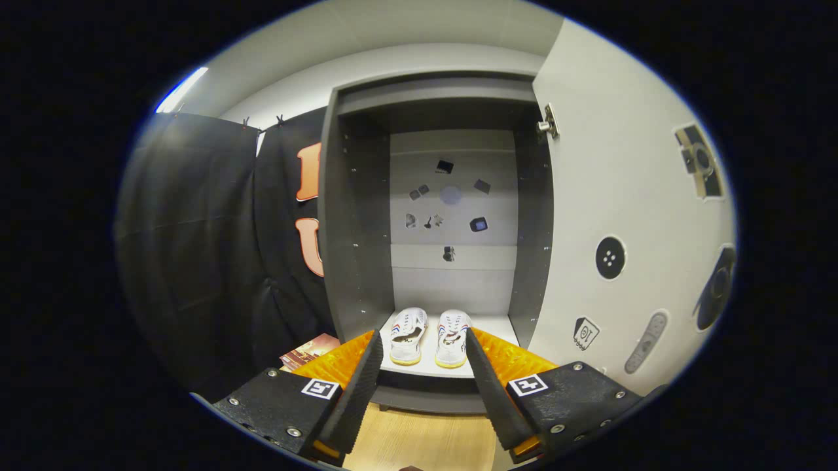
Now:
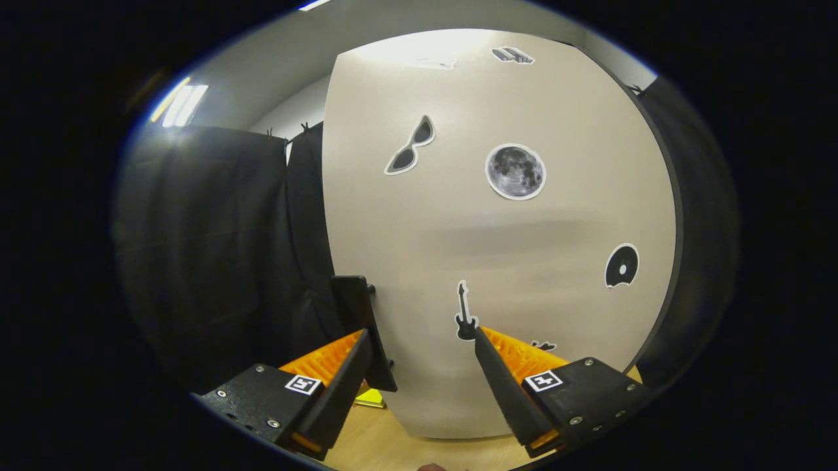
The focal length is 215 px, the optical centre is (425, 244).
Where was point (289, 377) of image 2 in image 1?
on the gripper
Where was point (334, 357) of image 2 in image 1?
on the gripper
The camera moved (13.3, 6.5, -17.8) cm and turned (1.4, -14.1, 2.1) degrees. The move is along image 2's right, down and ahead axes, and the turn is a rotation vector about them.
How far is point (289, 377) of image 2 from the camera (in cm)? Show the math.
Same point in image 1: it moves with the camera, so can't triangulate
Depth by eye ~ 6.6 cm
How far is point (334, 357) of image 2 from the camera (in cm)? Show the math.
Same point in image 1: it moves with the camera, so can't triangulate
Depth by eye ~ 10.3 cm
